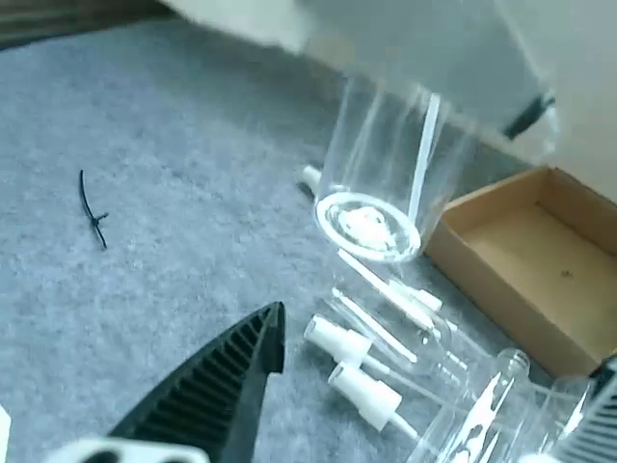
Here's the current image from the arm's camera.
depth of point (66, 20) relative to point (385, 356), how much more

~33.9 cm

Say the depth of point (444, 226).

~34.0 cm

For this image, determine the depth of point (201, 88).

~54.7 cm

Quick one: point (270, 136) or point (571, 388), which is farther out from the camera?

point (270, 136)

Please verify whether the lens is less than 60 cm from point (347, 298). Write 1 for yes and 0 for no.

1

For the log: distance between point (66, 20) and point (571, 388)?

~75.9 cm

